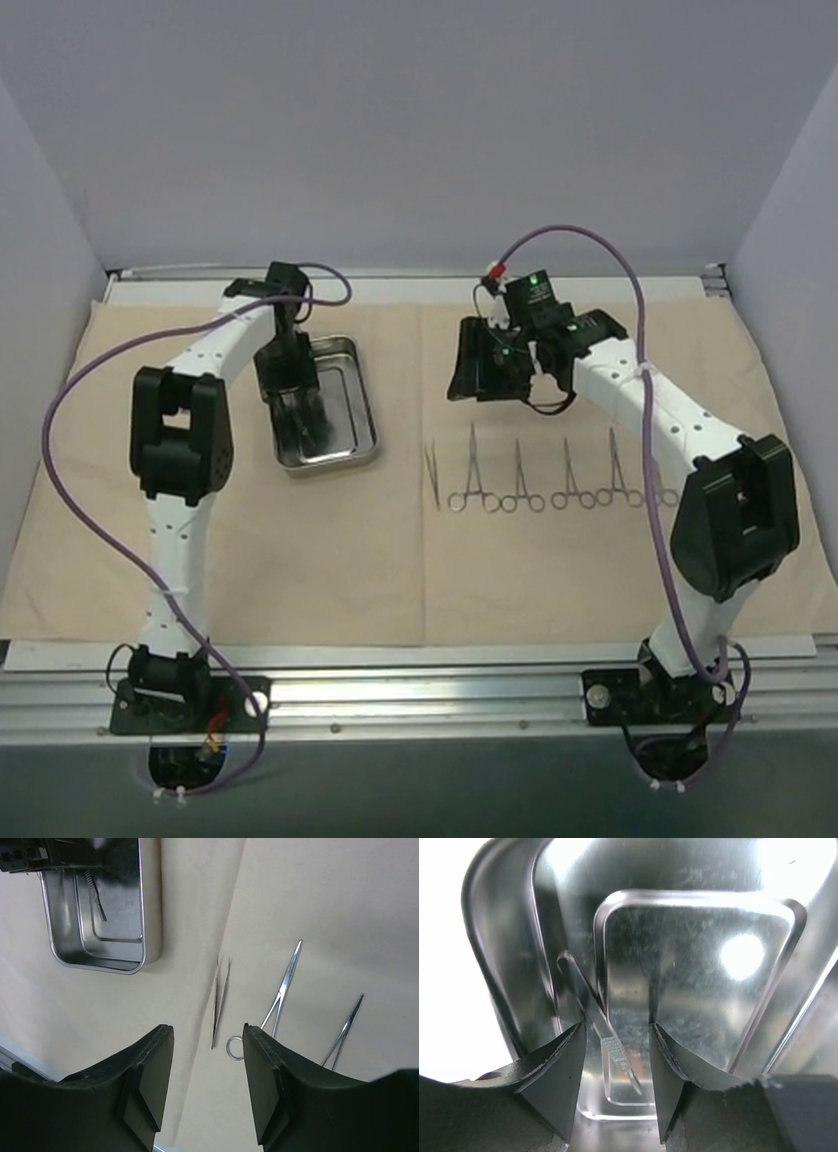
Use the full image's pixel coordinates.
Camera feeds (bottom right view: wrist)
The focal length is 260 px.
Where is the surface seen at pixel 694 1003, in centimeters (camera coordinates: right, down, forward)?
(3.8, 0.3, 14.3)

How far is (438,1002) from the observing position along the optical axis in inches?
5.47

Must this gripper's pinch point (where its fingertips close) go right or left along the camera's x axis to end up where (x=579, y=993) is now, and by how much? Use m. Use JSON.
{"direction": "left", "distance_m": 0.020}

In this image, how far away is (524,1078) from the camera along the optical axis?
6.9cm

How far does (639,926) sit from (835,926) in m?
0.088

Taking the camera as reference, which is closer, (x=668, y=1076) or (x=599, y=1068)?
(x=668, y=1076)

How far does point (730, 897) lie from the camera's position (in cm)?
10.6

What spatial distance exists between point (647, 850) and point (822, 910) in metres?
0.080

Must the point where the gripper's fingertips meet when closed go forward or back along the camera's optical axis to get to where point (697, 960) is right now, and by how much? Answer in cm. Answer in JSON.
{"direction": "back", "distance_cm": 2.4}

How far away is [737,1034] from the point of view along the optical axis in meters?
0.160

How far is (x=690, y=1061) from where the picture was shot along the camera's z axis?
0.289 ft

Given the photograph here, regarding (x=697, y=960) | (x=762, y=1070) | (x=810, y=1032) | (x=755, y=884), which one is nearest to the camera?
(x=755, y=884)

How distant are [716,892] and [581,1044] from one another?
0.093 metres

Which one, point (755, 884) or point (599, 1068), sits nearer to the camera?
point (755, 884)

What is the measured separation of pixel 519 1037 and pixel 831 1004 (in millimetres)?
166

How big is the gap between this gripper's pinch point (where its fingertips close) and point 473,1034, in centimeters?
8.9

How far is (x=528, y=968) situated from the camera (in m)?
0.109

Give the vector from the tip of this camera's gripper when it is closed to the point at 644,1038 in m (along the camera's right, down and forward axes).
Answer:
(0.016, 0.009, 0.012)

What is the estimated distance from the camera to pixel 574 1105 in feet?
0.387

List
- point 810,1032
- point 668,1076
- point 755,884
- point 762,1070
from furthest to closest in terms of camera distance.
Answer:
point 762,1070, point 810,1032, point 755,884, point 668,1076

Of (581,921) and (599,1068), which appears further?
(599,1068)

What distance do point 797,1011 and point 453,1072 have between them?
22.9 cm

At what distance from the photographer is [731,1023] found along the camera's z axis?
0.154 meters

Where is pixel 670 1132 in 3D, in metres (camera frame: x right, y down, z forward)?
(0.014, 0.042, 0.080)

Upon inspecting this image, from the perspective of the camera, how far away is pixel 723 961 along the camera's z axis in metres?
0.126

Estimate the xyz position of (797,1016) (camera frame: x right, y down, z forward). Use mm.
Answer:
(101, 11, 152)

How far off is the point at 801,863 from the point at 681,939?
5.3 cm
